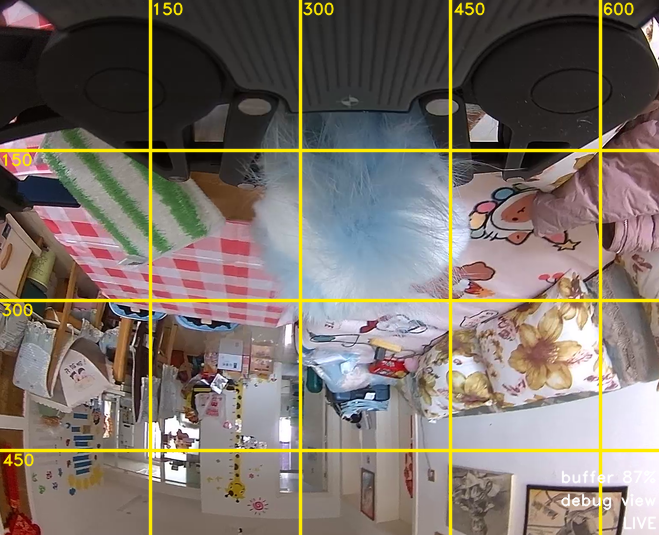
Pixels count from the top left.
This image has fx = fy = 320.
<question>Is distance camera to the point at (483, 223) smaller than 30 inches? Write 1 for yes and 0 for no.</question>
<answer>1</answer>
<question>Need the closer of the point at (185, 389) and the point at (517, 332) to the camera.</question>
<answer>The point at (517, 332).</answer>
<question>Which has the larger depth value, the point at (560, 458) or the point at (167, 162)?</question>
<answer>The point at (560, 458).</answer>
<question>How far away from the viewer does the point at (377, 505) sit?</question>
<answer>85.3 inches.</answer>
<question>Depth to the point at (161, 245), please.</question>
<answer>7.0 inches.</answer>
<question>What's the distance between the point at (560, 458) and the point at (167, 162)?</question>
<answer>51.8 inches.</answer>
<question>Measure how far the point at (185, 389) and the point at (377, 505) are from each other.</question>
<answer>95.6 inches.</answer>
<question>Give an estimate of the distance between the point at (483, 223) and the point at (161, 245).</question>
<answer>21.9 inches.</answer>
